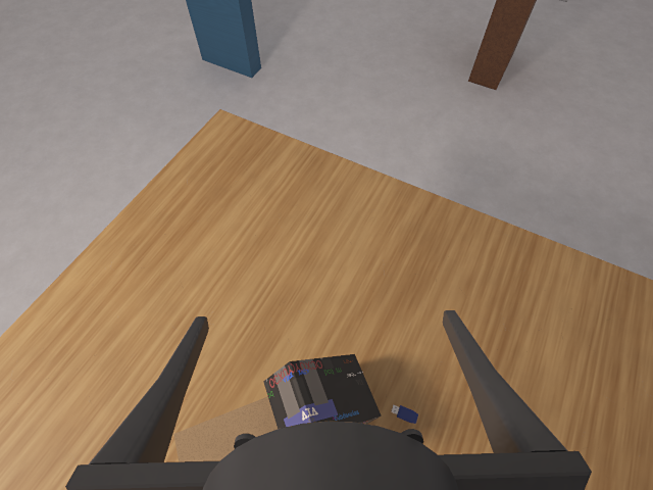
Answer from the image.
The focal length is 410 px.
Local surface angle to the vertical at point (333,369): 48 deg
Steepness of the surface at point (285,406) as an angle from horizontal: 48 deg
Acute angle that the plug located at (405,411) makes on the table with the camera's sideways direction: 22 deg
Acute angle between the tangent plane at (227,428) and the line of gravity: 90 deg
